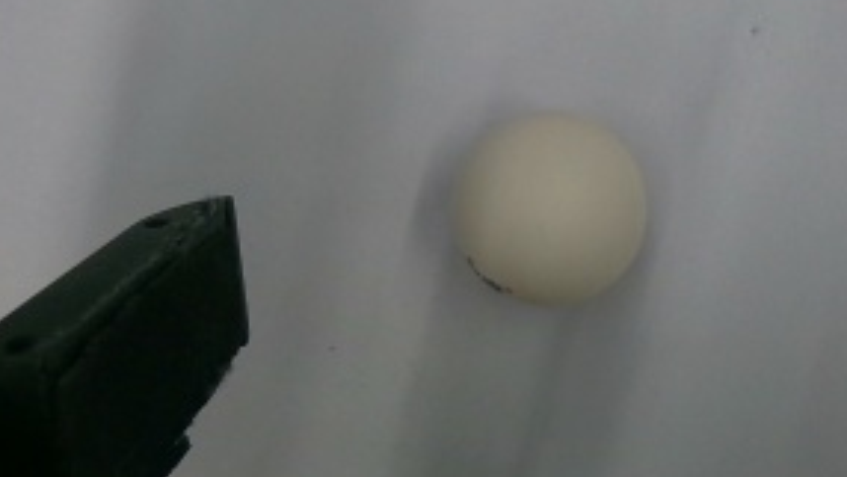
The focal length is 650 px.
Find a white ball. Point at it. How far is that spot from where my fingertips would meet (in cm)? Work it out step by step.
Where the fingertips would meet: at (555, 220), depth ≈ 11.4 cm
White ball: at (549, 191), depth ≈ 12.2 cm
Forward = object depth − fingertip depth = 12.2 − 11.4 = 0.8 cm
Right of the fingertips ≈ 0.0 cm
Down from the fingertips ≈ -0.5 cm
Total distance = √(forward² + right² + down²) = √(0.8² + 0.0² + (-0.5)²) = 0.9 cm
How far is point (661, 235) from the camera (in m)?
0.158
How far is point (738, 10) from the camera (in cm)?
15.4
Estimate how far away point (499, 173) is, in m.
0.124
